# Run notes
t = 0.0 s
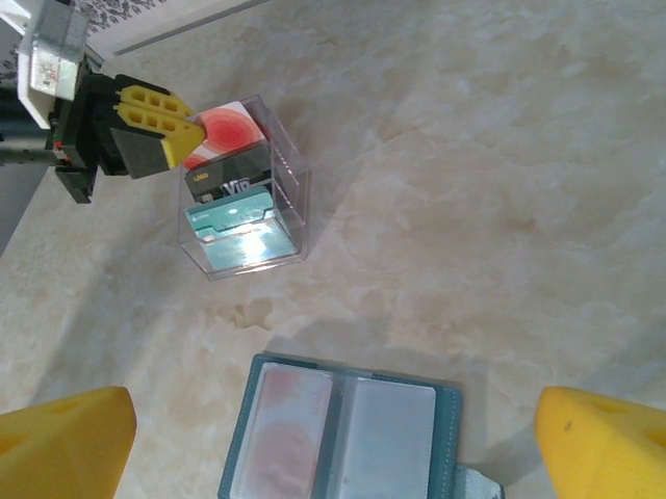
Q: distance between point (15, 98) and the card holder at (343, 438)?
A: Around 0.323m.
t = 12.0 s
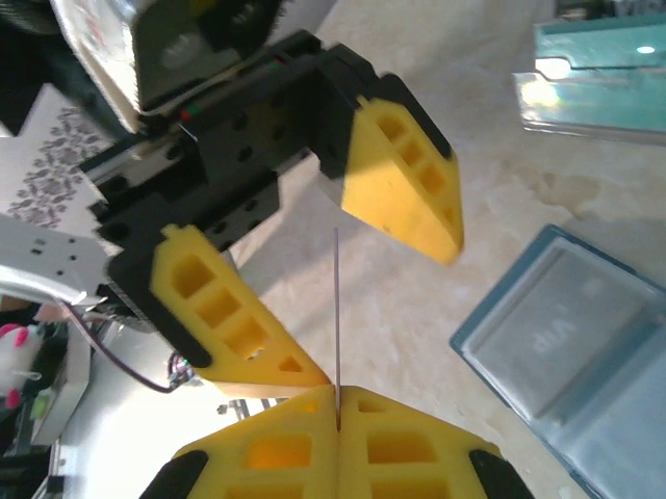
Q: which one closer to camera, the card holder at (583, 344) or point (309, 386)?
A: That's point (309, 386).
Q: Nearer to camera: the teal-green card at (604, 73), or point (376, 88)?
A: Point (376, 88) is nearer.
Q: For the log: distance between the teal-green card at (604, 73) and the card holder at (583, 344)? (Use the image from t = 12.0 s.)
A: My estimate is 0.159m.
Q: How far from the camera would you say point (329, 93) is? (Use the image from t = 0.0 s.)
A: About 0.415m.
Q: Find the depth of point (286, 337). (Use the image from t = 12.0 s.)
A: 0.117m from the camera.
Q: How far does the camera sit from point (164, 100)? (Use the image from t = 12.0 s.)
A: 0.122m from the camera.
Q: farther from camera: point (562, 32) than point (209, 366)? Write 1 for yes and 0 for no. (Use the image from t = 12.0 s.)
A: 1
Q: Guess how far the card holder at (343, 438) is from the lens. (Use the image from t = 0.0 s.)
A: Estimated at 0.259m.
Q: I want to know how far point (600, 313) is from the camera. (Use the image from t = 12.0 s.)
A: Point (600, 313) sits about 0.217m away.
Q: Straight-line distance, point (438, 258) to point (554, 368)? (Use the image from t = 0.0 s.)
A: Around 0.099m.
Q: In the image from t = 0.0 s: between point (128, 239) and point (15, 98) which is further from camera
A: It's point (128, 239).
